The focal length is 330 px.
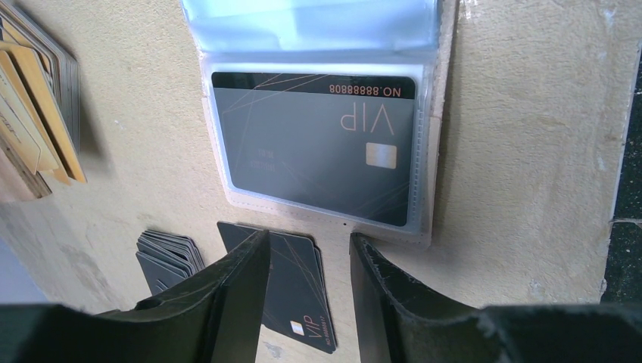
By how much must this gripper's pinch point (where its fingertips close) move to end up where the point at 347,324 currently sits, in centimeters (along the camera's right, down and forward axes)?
(2.0, 5.6, 3.6)

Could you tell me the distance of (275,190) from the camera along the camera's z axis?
14.7 centimetres

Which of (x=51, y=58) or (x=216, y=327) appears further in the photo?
(x=51, y=58)

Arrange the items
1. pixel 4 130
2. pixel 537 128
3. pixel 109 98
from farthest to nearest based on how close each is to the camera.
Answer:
pixel 4 130, pixel 109 98, pixel 537 128

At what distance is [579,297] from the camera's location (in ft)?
0.38

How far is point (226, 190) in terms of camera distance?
0.573 ft

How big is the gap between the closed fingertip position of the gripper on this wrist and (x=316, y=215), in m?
0.01

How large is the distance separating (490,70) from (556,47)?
16 mm

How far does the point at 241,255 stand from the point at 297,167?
0.04 m

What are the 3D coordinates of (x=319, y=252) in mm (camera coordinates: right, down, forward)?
(-3, 35, 167)

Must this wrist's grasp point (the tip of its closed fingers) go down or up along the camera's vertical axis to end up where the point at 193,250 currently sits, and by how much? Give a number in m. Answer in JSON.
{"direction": "down", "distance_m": 0.021}

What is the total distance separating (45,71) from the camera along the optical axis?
179 mm

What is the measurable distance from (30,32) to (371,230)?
0.21 m

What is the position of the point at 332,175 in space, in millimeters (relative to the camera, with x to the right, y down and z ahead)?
(3, -3, 127)

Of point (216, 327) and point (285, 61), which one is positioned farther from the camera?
point (285, 61)

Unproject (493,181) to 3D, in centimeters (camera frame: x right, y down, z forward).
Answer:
(5.7, -0.1, 11.0)

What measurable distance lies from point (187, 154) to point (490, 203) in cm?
15.3

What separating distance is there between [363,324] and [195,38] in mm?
124

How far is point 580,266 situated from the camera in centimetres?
11.0

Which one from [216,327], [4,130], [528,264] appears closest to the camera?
[216,327]

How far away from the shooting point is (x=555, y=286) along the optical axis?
117 millimetres

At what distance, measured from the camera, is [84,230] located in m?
0.31

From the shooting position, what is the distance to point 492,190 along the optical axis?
0.366ft

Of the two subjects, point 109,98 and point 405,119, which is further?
point 109,98

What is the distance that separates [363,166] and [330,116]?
0.02 m

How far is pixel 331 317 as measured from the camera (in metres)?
0.19

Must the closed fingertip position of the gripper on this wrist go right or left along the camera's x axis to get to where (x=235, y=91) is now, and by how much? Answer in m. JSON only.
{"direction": "left", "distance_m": 0.029}
